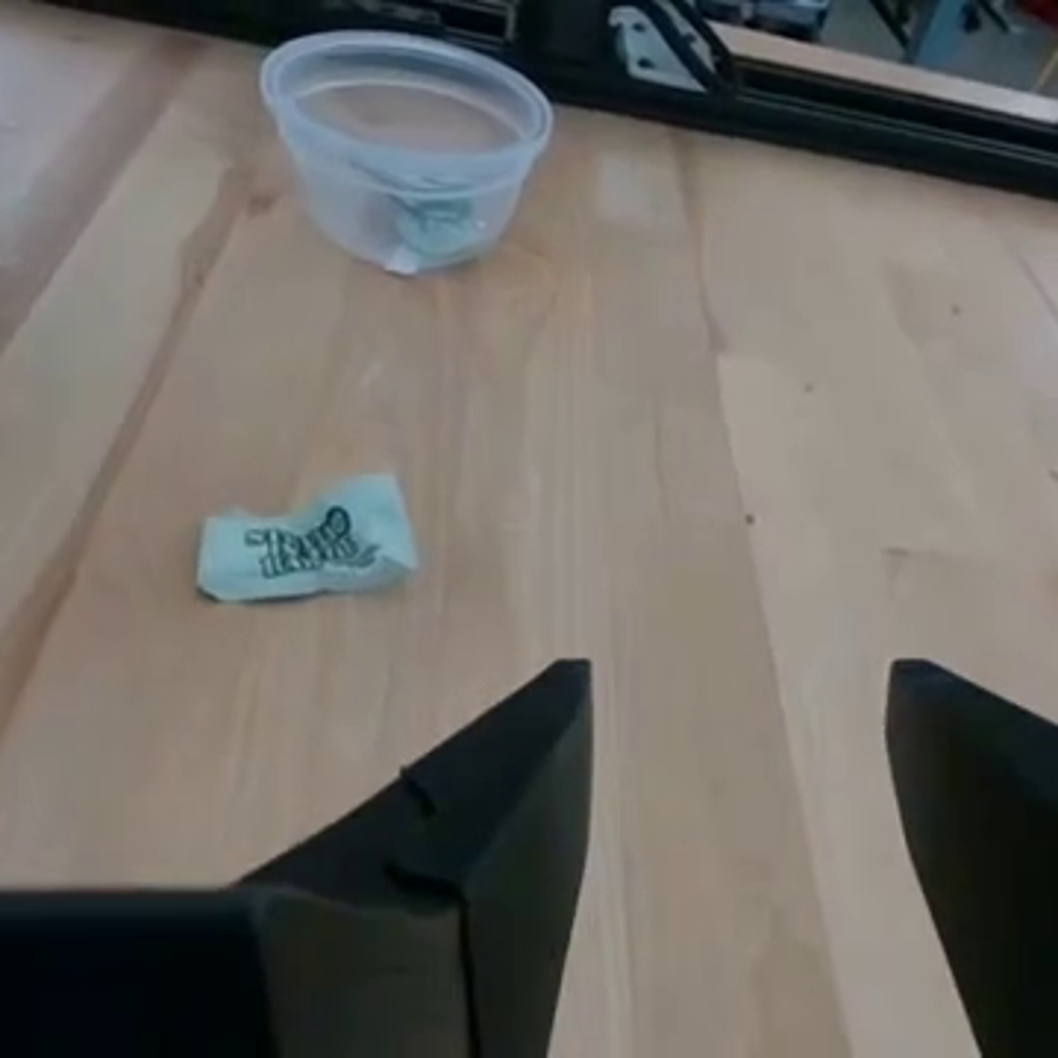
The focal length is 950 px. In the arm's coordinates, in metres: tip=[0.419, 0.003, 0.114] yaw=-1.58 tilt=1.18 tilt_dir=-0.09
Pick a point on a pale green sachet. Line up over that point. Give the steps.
Pale green sachet: pixel (336, 545)
Where the gripper would land: (580, 1052)
Error right in the picture: about -0.076 m
Error up in the picture: about 0.119 m
Picture right, in the arm's axes = (cos(yaw), sin(yaw)) = (cos(-1.58), sin(-1.58)) = (-0.009, -1.000)
Picture up, in the arm's axes = (-sin(yaw), cos(yaw)) = (1.000, -0.009)
Move = error right * picture right + error up * picture up = -0.076 * (-0.009, -1.000) + 0.119 * (1.000, -0.009) = (0.120, 0.075) m
New position = tip + move = (0.419, 0.003) + (0.120, 0.075) = (0.539, 0.078) m
Length of the move = sqrt(0.120^2 + 0.075^2) = 0.142 m
Lined up to begin with (within 0.02 m)? 0.142 >= 0.02, so no
